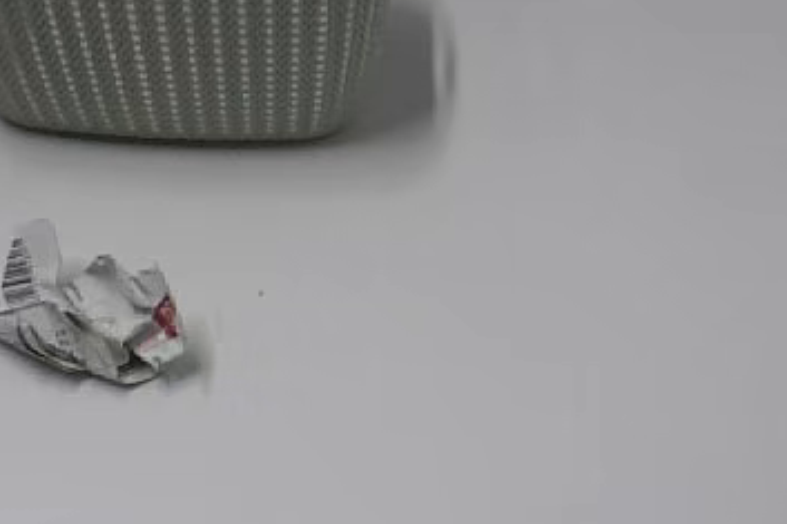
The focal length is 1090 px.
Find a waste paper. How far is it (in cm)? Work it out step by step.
Position in the image: (79, 313)
Opposite edges: (64, 370), (111, 257)
Span in the image = sqrt((111 - 64)^2 + (370 - 257)^2) = 122 px
Physical span: about 4.7 cm
Depth = focal length * physical span / span in the image = 1090 * 4.7 / 122 = 42.0 cm
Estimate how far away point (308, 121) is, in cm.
49.9
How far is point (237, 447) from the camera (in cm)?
40.3
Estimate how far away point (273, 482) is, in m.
0.40
